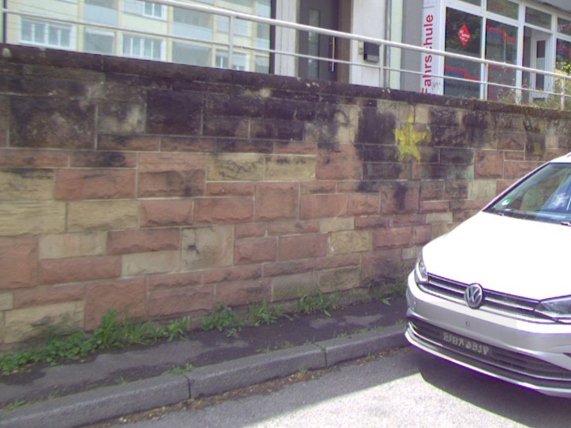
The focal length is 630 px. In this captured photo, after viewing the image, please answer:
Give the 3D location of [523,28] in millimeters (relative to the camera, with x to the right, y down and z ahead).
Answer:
(4996, -3744, 12470)

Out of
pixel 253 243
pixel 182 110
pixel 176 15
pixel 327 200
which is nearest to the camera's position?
pixel 182 110

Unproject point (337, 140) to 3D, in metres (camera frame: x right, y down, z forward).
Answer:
(0.44, -0.61, 5.29)

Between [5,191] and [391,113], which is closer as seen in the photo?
[5,191]

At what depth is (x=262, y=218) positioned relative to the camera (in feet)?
16.4

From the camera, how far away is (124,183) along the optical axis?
4.34 m

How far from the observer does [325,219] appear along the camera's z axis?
5352mm

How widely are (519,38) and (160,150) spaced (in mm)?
10328

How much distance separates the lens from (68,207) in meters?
4.16

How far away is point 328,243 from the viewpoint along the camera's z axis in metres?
5.36

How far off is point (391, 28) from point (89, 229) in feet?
25.9

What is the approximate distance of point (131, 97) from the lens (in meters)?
4.26

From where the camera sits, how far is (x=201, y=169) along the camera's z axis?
4.63 m

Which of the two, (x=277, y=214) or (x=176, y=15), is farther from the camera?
(x=176, y=15)

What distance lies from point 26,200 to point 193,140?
45.3 inches

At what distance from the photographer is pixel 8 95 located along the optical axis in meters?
3.89

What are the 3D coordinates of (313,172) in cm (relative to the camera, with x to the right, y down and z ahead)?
(25, -33, 520)

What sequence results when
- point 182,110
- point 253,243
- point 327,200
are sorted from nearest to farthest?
1. point 182,110
2. point 253,243
3. point 327,200

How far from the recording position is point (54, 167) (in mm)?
4101

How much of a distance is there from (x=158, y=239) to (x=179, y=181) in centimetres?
41

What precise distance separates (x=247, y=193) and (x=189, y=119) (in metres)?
0.72

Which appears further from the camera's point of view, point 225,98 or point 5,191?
point 225,98

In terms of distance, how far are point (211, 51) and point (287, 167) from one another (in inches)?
185
